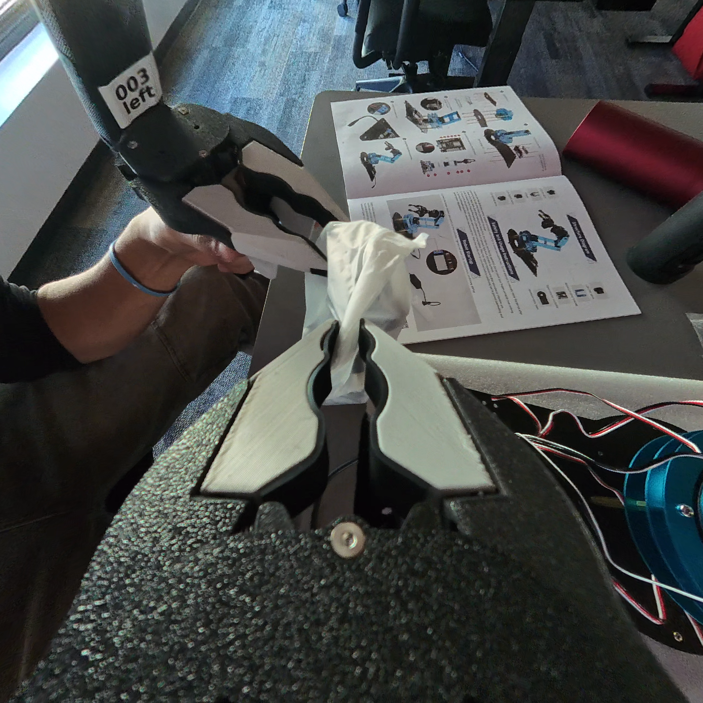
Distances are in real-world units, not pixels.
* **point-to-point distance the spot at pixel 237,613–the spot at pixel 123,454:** 44.3 centimetres
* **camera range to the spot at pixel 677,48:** 170.6 centimetres
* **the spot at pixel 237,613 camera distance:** 4.3 centimetres
